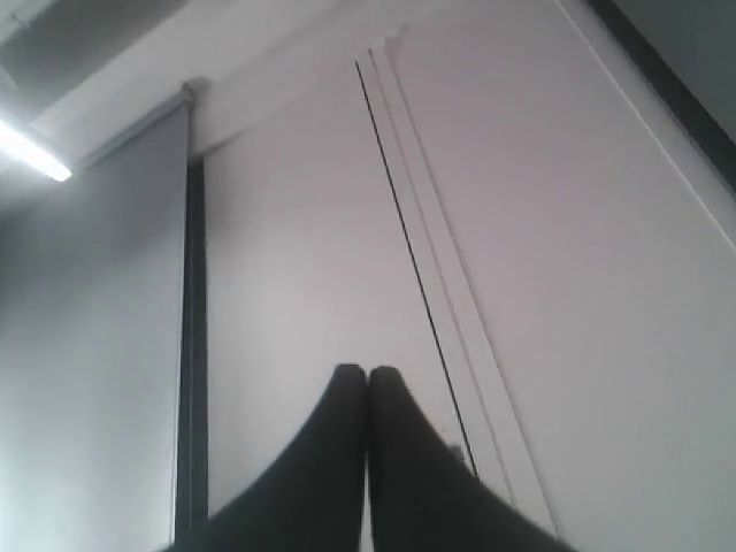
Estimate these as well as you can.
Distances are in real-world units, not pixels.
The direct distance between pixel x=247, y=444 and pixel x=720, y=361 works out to 45.2 centimetres.
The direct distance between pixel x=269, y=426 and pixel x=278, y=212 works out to 27.7 centimetres.
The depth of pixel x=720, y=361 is 43.3 centimetres.
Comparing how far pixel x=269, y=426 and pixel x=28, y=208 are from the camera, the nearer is pixel x=269, y=426.
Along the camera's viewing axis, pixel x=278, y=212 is 75.0 centimetres out.
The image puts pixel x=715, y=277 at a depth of 46.1 centimetres.
